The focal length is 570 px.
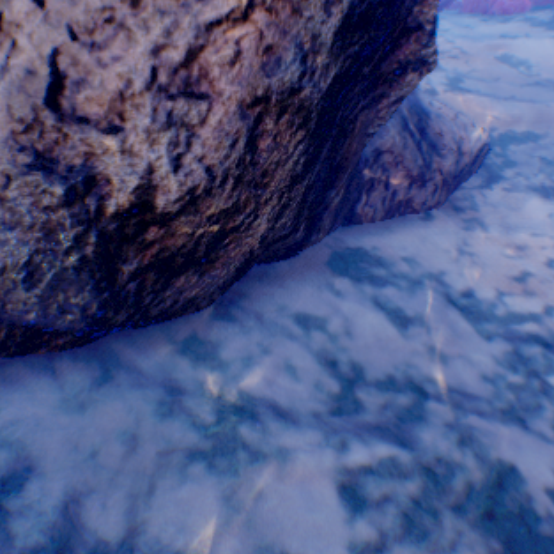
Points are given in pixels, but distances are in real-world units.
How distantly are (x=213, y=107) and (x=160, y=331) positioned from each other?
139 centimetres

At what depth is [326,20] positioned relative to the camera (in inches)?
93.0

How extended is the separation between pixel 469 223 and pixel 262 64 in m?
3.11

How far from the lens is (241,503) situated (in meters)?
2.65

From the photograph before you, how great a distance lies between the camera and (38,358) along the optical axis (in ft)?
9.51

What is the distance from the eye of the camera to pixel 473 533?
2.91m

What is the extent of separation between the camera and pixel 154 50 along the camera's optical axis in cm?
211

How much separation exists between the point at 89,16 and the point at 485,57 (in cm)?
620

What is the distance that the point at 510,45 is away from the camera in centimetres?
722

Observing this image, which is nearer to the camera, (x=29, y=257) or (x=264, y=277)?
(x=29, y=257)

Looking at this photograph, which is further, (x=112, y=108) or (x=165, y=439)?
(x=165, y=439)

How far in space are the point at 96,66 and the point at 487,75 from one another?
5.80m

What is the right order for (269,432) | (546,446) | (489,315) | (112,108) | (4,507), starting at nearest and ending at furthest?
1. (112,108)
2. (4,507)
3. (269,432)
4. (546,446)
5. (489,315)

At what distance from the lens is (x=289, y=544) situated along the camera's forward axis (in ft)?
8.55

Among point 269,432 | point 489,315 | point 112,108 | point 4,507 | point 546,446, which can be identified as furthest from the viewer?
point 489,315

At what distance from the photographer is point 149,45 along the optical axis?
82.8 inches

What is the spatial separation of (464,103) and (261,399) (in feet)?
15.0

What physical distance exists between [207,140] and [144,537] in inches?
63.4

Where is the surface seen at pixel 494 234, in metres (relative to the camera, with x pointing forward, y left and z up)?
(4.82, -1.83, 0.39)

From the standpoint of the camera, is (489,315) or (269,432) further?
(489,315)

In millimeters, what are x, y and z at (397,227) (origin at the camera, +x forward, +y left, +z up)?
(4525, -953, 423)

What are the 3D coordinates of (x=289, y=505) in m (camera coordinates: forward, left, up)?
(2.71, -0.05, -0.98)

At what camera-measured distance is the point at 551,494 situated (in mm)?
3232
